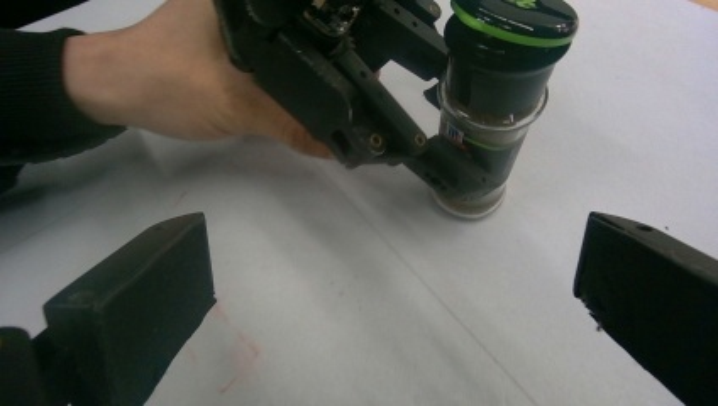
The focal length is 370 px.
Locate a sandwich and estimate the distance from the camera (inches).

I'd need a view that shows the sandwich, and this one doesn't.

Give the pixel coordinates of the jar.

x=495, y=109

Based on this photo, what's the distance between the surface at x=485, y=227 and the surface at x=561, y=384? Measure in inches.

Straight line: 3.1 in.

